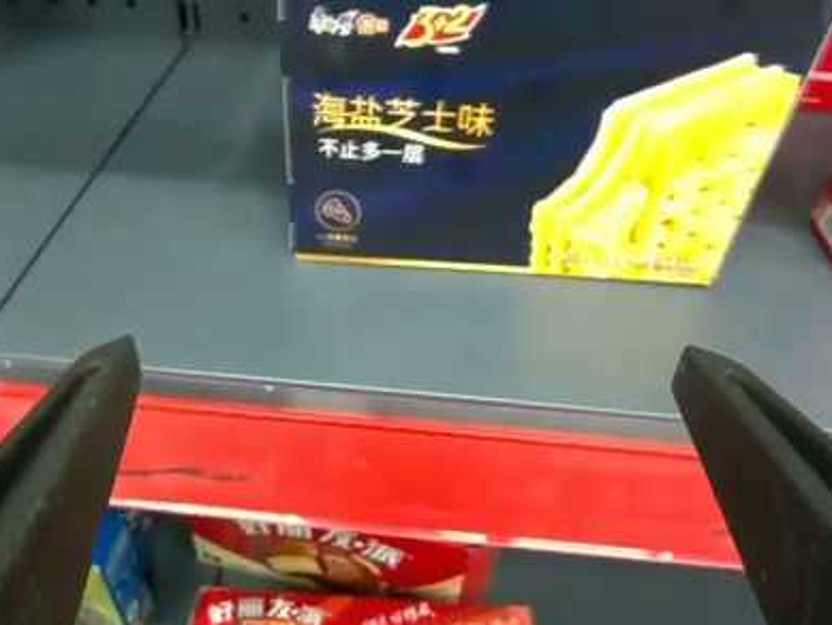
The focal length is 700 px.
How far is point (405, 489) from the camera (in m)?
0.230
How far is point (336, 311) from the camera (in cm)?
25.5
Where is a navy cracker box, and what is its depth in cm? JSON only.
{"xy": [533, 135], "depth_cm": 23.5}
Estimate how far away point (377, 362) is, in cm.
23.6
